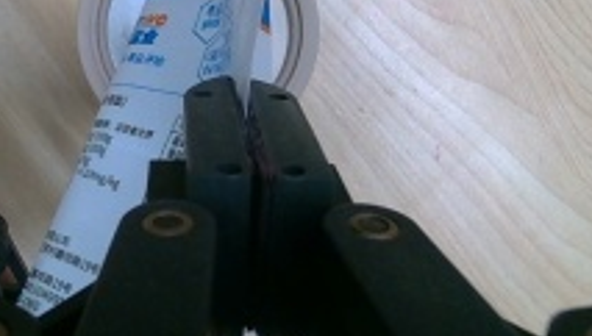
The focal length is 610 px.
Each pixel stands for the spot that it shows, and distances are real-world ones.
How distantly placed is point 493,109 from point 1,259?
26.2 centimetres

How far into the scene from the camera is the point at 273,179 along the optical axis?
0.272 feet

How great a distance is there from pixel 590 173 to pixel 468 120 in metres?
0.074

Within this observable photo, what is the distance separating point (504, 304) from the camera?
1.128 ft

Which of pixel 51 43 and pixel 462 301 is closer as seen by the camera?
pixel 462 301

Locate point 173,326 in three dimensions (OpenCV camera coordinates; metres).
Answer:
(-0.012, 0.015, 0.057)

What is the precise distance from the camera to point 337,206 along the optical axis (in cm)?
8.2

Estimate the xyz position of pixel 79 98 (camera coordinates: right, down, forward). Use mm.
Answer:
(-100, -32, 268)

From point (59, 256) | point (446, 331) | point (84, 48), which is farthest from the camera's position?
point (84, 48)

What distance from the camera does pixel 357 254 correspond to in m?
0.072

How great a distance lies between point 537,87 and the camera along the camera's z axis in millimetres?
331

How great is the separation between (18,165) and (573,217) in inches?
11.15

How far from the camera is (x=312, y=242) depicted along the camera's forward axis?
0.083 m

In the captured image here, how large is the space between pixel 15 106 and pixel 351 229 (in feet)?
0.756

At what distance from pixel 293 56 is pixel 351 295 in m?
0.141

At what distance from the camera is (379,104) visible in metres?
0.309

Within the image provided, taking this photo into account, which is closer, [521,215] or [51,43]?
[51,43]

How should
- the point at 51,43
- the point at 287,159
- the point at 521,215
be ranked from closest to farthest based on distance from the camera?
the point at 287,159 → the point at 51,43 → the point at 521,215

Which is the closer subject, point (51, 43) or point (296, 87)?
point (296, 87)

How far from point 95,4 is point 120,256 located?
0.442 ft

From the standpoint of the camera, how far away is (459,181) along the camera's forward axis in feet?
1.073

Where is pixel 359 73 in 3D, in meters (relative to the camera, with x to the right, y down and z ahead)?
(0.030, -0.047, 0.304)

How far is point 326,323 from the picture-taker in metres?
0.079
